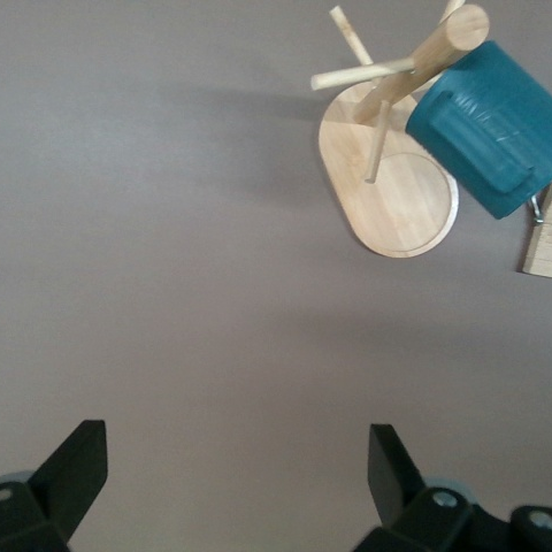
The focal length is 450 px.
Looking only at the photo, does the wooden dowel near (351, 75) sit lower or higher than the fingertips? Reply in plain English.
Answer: The wooden dowel near (351, 75) is higher in the photo.
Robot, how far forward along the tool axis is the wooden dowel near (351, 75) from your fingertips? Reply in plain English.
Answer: In the pointing direction, the distance still to close between the jaws and the wooden dowel near (351, 75) is 0.146 metres.
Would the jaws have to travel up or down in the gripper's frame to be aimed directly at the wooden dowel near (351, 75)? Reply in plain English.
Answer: To aim directly at the wooden dowel near (351, 75), the end effector must shift, in its own frame, up.
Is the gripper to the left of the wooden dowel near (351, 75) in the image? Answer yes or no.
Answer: Yes.
